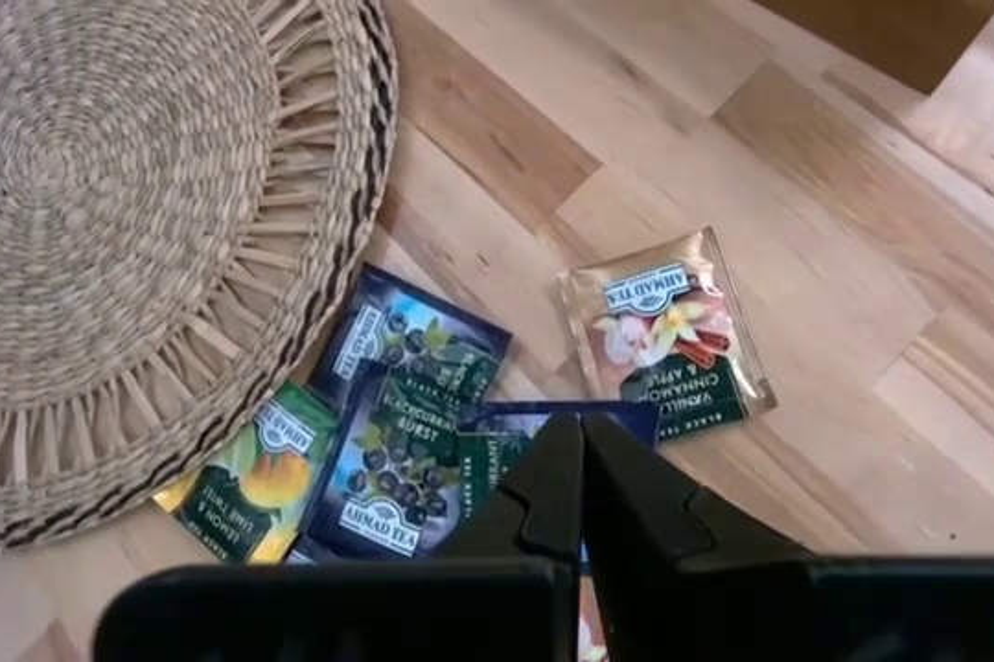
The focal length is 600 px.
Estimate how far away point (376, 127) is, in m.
0.277
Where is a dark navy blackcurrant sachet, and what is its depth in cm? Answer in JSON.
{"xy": [405, 330], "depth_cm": 25.1}
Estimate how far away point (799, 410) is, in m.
0.221
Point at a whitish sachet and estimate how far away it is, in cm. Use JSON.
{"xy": [656, 315], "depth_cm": 23.6}
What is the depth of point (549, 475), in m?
0.078
